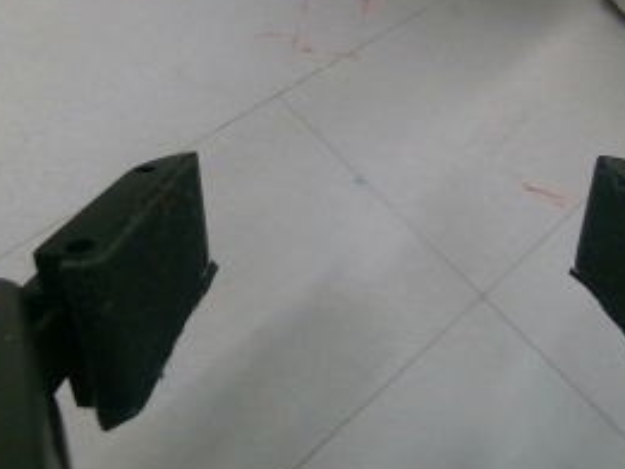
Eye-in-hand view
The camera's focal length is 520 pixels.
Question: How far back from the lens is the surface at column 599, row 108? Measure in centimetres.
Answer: 17.2 centimetres.

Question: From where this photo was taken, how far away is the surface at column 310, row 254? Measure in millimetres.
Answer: 147 millimetres.

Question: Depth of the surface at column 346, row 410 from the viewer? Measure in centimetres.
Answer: 12.7 centimetres.

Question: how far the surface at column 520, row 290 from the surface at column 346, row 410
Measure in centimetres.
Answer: 5.9 centimetres.

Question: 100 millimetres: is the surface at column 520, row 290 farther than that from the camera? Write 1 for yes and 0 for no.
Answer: 1

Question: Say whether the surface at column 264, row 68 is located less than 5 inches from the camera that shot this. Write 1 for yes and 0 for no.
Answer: 0

